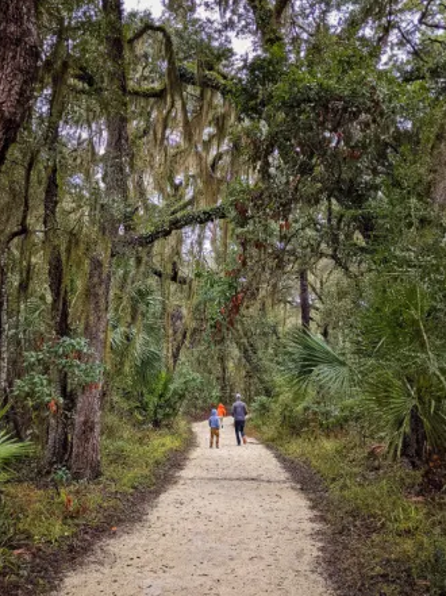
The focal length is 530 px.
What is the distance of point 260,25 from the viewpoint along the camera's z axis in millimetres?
7464

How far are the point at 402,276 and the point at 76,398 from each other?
5.22 metres

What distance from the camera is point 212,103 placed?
9.46 metres

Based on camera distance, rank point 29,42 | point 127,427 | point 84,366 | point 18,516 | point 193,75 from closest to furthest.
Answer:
point 29,42 → point 18,516 → point 84,366 → point 193,75 → point 127,427

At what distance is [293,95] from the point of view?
6230mm

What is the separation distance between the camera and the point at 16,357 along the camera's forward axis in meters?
8.96

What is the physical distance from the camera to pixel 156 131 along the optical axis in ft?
31.9

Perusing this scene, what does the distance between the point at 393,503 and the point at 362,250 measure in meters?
3.41

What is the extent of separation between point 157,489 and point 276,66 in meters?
6.80

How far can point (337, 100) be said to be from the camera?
246 inches

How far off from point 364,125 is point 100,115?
3791 millimetres

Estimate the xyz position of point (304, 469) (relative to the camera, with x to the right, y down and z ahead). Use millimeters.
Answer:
(1662, 3490, 11034)

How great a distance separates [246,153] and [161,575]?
5174mm

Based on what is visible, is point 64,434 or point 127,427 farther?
point 127,427

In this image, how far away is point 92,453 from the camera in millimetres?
8133

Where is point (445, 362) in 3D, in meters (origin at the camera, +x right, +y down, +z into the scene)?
(2.19, 0.63, 5.31)

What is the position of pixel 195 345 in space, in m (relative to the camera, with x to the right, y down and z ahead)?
(-1.35, 2.26, 25.58)

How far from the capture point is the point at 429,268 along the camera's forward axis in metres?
5.84

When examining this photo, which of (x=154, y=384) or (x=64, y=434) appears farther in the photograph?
(x=154, y=384)

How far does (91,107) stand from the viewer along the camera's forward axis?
7.42m

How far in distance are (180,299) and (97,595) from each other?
13.8m

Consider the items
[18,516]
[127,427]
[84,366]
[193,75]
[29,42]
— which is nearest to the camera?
[29,42]

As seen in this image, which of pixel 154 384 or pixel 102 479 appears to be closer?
pixel 102 479
